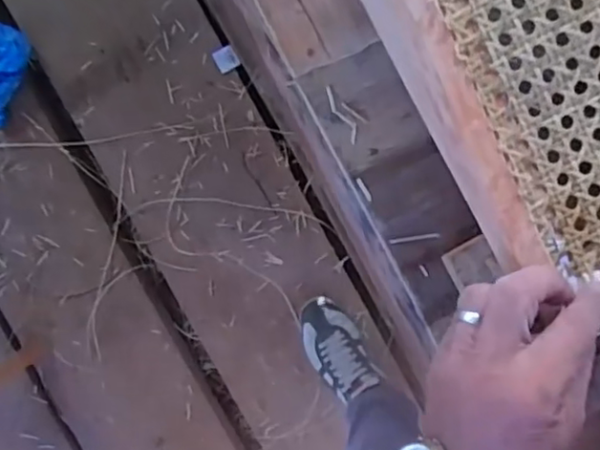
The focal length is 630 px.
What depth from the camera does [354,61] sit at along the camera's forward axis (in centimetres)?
46.5

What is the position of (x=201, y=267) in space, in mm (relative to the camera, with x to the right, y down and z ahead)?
(-191, 83, 1203)

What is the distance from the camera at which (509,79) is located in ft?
1.180

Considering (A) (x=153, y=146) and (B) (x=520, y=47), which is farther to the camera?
(A) (x=153, y=146)

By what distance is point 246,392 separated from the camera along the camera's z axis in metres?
1.216

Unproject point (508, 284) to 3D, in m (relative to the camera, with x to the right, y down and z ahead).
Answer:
(0.107, 0.031, 0.331)

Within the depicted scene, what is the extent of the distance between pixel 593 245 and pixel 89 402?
41.00 inches

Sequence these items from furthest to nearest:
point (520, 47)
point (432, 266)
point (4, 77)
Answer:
1. point (4, 77)
2. point (432, 266)
3. point (520, 47)

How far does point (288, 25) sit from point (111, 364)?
0.911 m

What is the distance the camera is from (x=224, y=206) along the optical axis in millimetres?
1210

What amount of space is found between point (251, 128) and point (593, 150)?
0.886 m

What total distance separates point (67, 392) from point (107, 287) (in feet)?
0.718

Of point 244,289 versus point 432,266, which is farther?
point 244,289

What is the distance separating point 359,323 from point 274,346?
0.567 ft

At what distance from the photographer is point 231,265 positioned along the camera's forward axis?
3.947 feet

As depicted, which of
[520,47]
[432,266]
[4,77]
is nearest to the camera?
[520,47]

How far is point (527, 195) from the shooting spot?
1.205ft

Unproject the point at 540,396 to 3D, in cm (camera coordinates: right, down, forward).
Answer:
(11.9, 8.5, 31.4)

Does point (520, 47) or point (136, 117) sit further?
point (136, 117)

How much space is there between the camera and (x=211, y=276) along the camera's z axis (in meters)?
1.202

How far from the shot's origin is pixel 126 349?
3.922ft

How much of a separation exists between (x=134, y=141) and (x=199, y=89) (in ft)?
0.522

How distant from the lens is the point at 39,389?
1.196m
